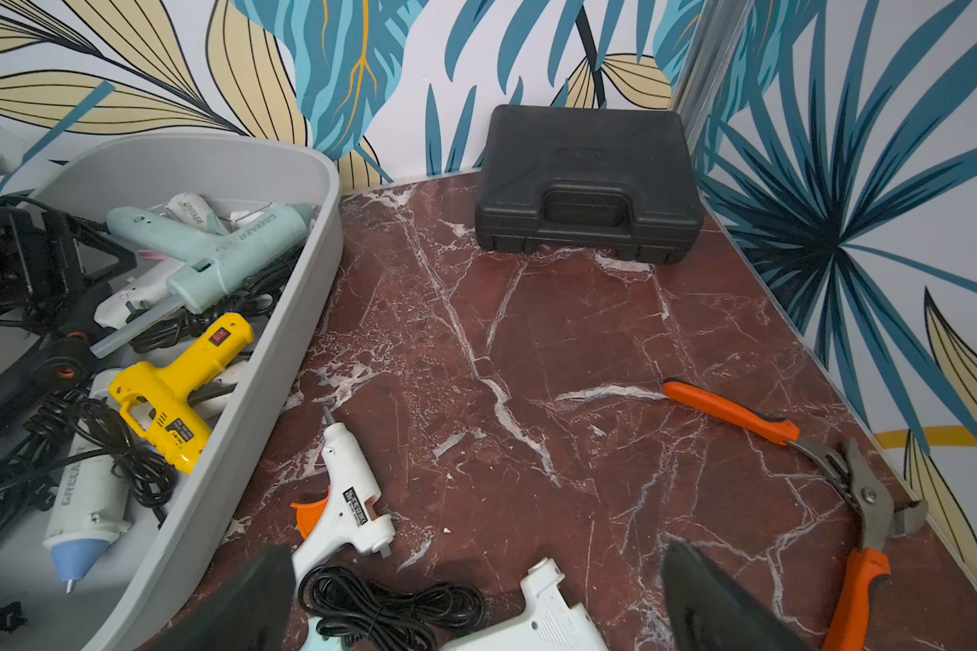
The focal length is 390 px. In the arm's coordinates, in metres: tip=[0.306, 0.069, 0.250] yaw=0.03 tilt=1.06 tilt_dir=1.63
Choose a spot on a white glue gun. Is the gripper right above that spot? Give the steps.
White glue gun: pixel (548, 644)
Going straight down, the gripper lands at: (492, 605)
Error right in the picture ~ 0.036 m
Error up in the picture ~ -0.021 m
Picture right, in the arm's axes = (cos(yaw), sin(yaw)) = (cos(0.03), sin(0.03)) = (1.000, 0.030)
Picture up, in the arm's axes = (-sin(yaw), cos(yaw)) = (-0.030, 1.000)
Move = error right * picture right + error up * picture up = 0.036 * (1.000, 0.030) + (-0.021) * (-0.030, 1.000) = (0.037, -0.020) m
Goal = tip + move = (0.306, 0.069) + (0.037, -0.020) = (0.343, 0.049) m
Length of the move = sqrt(0.037**2 + (-0.020)**2) = 0.042 m
Lined up (within 0.02 m)? 0.042 >= 0.02, so no
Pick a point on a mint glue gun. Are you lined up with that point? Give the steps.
Mint glue gun: pixel (224, 258)
Going straight down, the gripper lands at: (492, 605)
Error right in the picture ~ -0.250 m
Error up in the picture ~ 0.257 m
Picture right, in the arm's axes = (cos(yaw), sin(yaw)) = (cos(0.03), sin(0.03)) = (1.000, 0.030)
Picture up, in the arm's axes = (-sin(yaw), cos(yaw)) = (-0.030, 1.000)
Move = error right * picture right + error up * picture up = -0.250 * (1.000, 0.030) + 0.257 * (-0.030, 1.000) = (-0.258, 0.249) m
Goal = tip + move = (0.306, 0.069) + (-0.258, 0.249) = (0.048, 0.318) m
Length of the move = sqrt((-0.258)**2 + 0.249**2) = 0.359 m
Lined up (within 0.02 m)? 0.359 >= 0.02, so no
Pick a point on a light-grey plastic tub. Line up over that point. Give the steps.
Light-grey plastic tub: pixel (139, 600)
Going straight down, the gripper lands at: (492, 605)
Error right in the picture ~ -0.203 m
Error up in the picture ~ -0.002 m
Picture right, in the arm's axes = (cos(yaw), sin(yaw)) = (cos(0.03), sin(0.03)) = (1.000, 0.030)
Picture up, in the arm's axes = (-sin(yaw), cos(yaw)) = (-0.030, 1.000)
Move = error right * picture right + error up * picture up = -0.203 * (1.000, 0.030) + (-0.002) * (-0.030, 1.000) = (-0.203, -0.008) m
Goal = tip + move = (0.306, 0.069) + (-0.203, -0.008) = (0.103, 0.061) m
Length of the move = sqrt((-0.203)**2 + (-0.008)**2) = 0.203 m
Lined up to begin with (within 0.02 m)? 0.203 >= 0.02, so no
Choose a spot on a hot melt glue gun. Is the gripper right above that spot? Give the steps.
Hot melt glue gun: pixel (146, 388)
Going straight down, the gripper lands at: (492, 605)
Error right in the picture ~ -0.280 m
Error up in the picture ~ 0.135 m
Picture right, in the arm's axes = (cos(yaw), sin(yaw)) = (cos(0.03), sin(0.03)) = (1.000, 0.030)
Picture up, in the arm's axes = (-sin(yaw), cos(yaw)) = (-0.030, 1.000)
Move = error right * picture right + error up * picture up = -0.280 * (1.000, 0.030) + 0.135 * (-0.030, 1.000) = (-0.284, 0.127) m
Goal = tip + move = (0.306, 0.069) + (-0.284, 0.127) = (0.022, 0.196) m
Length of the move = sqrt((-0.284)**2 + 0.127**2) = 0.311 m
Lined up (within 0.02 m)? 0.311 >= 0.02, so no
